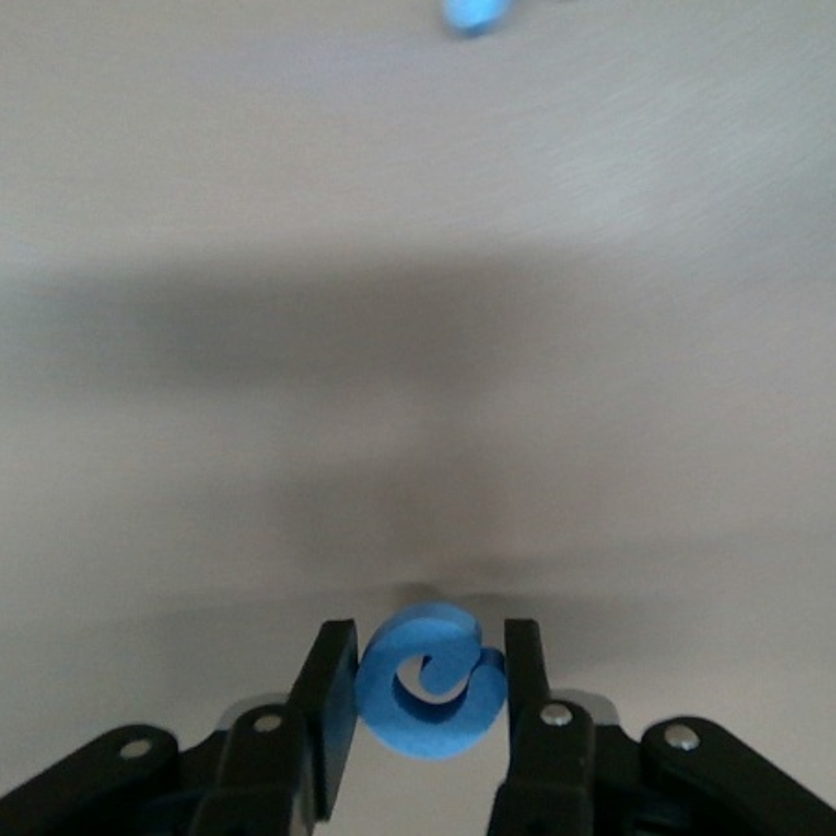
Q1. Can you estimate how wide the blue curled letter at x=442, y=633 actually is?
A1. 3.1 centimetres

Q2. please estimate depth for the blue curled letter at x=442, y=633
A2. 14.6 centimetres

